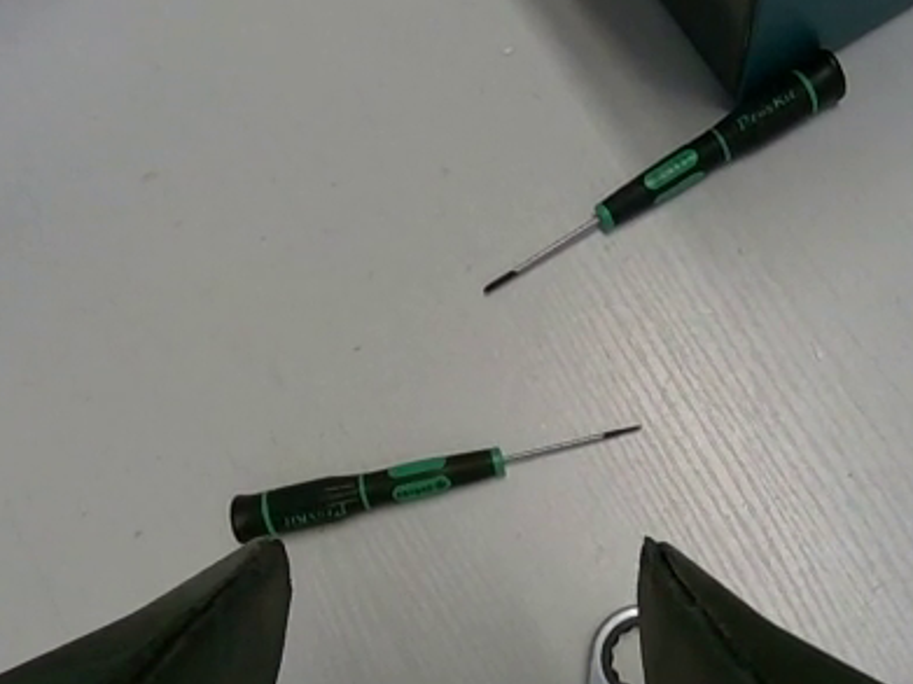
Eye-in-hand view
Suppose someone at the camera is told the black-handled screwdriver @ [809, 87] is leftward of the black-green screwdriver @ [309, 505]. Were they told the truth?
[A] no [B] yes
A
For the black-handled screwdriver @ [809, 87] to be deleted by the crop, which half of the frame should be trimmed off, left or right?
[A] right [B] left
A
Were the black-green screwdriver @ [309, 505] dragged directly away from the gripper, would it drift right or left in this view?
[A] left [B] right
A
